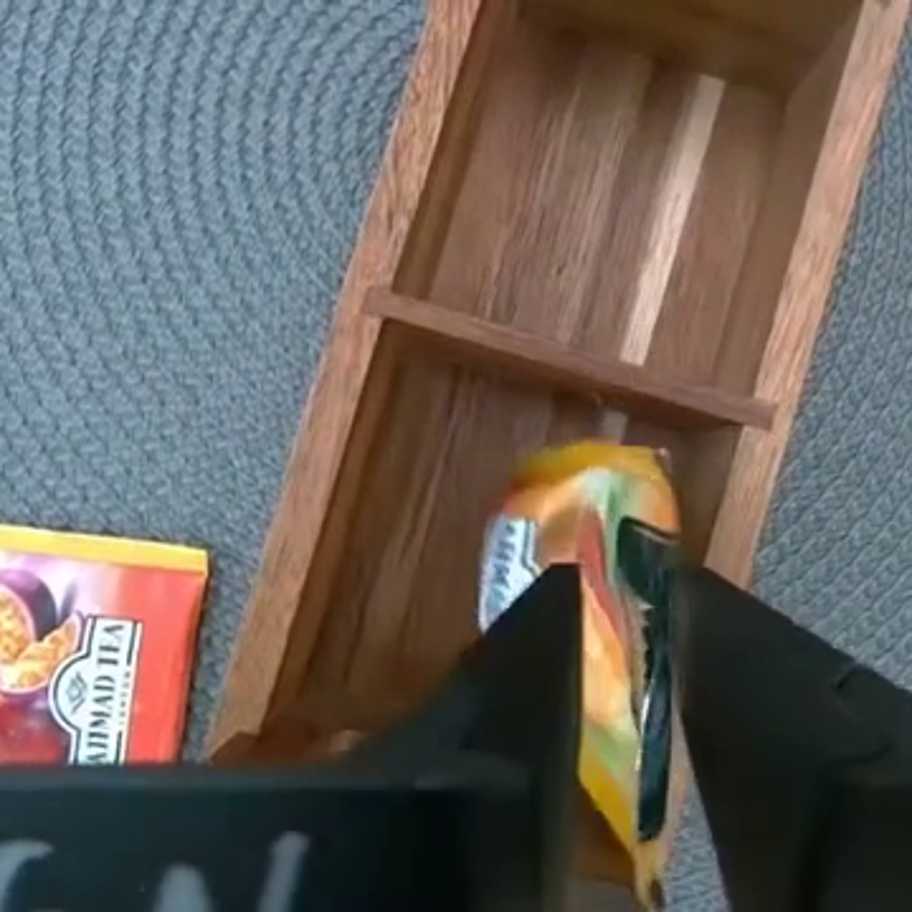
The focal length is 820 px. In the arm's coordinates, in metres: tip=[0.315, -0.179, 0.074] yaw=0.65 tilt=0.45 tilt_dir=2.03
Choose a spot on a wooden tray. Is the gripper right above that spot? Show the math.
Wooden tray: at (586, 290)
Going straight down, the gripper lands at: (622, 602)
Offset right in the image ~ 0.002 m
Offset up in the image ~ 0.064 m
Image right, in the arm's axes = (cos(yaw), sin(yaw)) = (cos(0.65), sin(0.65)) = (0.796, 0.605)
Image up, in the arm's axes = (-sin(yaw), cos(yaw)) = (-0.605, 0.796)
Move = offset right * image right + offset up * image up = 0.002 * (0.796, 0.605) + 0.064 * (-0.605, 0.796) = (-0.037, 0.052) m
Goal = tip + move = (0.315, -0.179) + (-0.037, 0.052) = (0.278, -0.127) m
Length of the move = sqrt((-0.037)**2 + 0.052**2) = 0.064 m
Lined up (within 0.02 m)? 0.064 >= 0.02, so no
